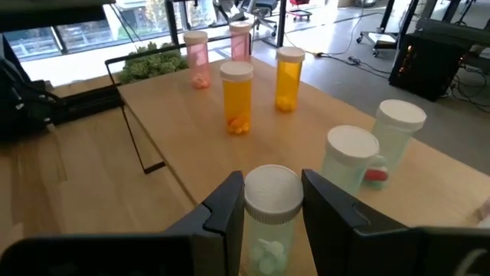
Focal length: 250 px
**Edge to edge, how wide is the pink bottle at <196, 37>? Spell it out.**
Twenty-three millimetres.

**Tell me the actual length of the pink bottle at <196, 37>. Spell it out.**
Sixty-three millimetres.

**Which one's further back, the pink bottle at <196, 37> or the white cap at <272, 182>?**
The pink bottle.

